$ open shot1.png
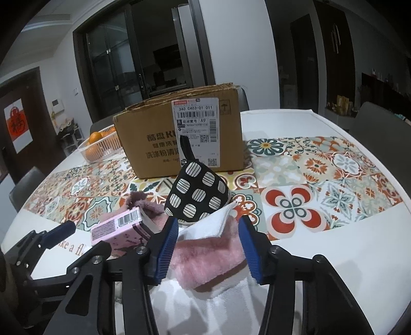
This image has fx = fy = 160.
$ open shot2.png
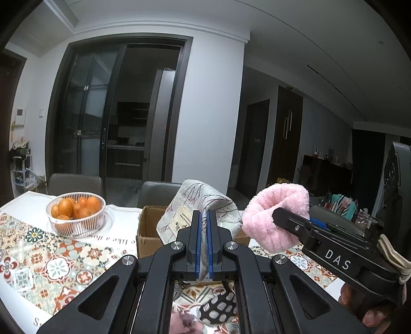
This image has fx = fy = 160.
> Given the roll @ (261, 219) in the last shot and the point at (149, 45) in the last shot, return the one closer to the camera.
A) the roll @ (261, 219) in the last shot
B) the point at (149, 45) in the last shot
A
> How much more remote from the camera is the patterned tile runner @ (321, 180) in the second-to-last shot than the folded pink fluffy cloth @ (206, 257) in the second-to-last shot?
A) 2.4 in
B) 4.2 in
B
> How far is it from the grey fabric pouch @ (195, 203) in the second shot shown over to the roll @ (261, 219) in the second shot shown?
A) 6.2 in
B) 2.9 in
B
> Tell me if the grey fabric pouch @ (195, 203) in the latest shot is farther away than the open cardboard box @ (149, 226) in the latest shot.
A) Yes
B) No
B
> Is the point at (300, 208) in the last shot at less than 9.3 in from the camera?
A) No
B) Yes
B
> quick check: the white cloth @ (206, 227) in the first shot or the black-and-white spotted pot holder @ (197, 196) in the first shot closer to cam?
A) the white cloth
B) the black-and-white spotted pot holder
A
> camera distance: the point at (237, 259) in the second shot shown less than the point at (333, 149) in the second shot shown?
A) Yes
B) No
A
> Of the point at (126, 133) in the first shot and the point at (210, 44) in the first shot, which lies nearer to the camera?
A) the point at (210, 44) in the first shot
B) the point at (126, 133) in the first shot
B
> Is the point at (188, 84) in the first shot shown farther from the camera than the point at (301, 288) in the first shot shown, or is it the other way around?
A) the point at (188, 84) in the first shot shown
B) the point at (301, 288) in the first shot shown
A
